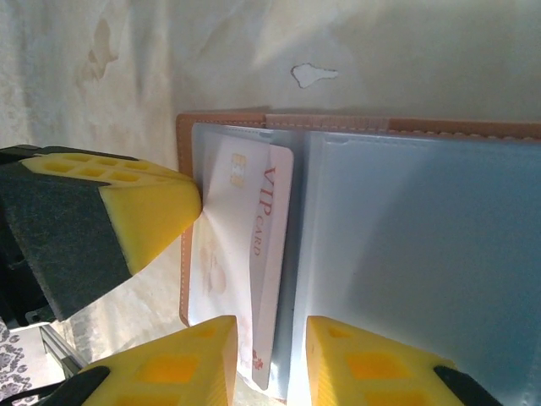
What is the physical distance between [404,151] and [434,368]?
45mm

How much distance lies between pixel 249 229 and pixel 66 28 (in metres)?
0.224

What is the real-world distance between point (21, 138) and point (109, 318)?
284 mm

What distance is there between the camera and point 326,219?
9.3cm

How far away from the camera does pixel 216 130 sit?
128 mm

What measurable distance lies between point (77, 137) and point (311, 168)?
9.38 inches

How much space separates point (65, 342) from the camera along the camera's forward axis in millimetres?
482

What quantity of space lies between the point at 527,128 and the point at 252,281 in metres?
0.089

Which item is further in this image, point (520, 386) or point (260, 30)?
point (260, 30)

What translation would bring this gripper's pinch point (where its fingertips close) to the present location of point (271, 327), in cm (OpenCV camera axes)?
(0.0, 0.6, 1.9)

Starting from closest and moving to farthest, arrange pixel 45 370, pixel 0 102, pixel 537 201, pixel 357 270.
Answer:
pixel 537 201
pixel 357 270
pixel 0 102
pixel 45 370

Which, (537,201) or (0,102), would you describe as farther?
(0,102)

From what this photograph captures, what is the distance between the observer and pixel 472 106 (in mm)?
71

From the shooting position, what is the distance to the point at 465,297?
0.236 ft

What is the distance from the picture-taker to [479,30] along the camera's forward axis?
68mm

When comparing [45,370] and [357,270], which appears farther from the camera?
[45,370]

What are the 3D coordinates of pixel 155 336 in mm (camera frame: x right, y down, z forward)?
(-79, 89, 227)

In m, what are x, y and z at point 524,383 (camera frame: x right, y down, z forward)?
(0.053, 0.037, 0.069)

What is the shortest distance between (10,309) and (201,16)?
0.133 m

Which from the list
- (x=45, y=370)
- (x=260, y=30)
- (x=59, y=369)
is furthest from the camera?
(x=45, y=370)

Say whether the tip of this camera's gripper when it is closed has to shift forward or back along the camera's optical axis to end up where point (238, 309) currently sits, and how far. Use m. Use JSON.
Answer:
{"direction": "forward", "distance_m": 0.036}

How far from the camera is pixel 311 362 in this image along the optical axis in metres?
0.084

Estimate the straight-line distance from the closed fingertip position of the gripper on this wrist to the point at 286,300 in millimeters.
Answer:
18

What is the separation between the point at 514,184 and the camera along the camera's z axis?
0.202ft

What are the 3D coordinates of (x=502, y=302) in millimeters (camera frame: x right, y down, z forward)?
(48, 20, 68)

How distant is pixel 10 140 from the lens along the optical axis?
47.5 centimetres

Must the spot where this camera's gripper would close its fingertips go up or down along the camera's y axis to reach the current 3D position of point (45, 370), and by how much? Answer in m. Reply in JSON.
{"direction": "down", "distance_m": 0.284}
